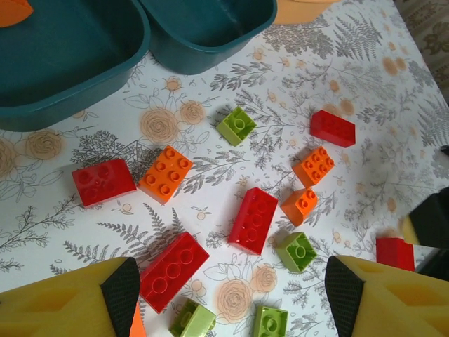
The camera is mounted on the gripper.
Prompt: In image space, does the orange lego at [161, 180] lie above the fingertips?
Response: yep

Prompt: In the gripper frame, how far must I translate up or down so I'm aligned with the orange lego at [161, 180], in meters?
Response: down by 0.049 m

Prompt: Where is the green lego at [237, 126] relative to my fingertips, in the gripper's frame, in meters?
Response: right by 0.010 m, down by 0.022 m, forward by 0.237 m

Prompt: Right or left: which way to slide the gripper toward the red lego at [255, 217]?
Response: right

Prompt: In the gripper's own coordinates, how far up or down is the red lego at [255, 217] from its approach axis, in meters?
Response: down by 0.098 m

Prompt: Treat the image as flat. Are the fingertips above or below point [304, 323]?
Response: above

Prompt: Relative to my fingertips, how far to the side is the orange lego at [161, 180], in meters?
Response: left by 0.063 m

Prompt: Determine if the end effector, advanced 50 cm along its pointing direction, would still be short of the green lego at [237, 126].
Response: nope

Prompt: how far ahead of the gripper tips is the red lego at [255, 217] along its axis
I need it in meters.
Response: about 0.166 m

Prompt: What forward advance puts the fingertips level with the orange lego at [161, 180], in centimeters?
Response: about 15.5 cm

